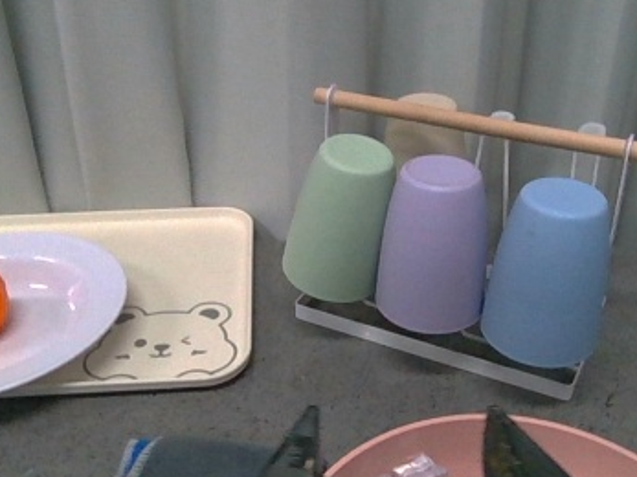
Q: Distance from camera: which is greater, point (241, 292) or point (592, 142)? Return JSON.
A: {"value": "point (241, 292)"}
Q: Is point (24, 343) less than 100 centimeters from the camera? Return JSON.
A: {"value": true}
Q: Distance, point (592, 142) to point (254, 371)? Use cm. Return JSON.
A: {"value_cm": 29.4}
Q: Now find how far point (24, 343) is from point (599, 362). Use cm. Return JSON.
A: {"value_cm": 45.1}
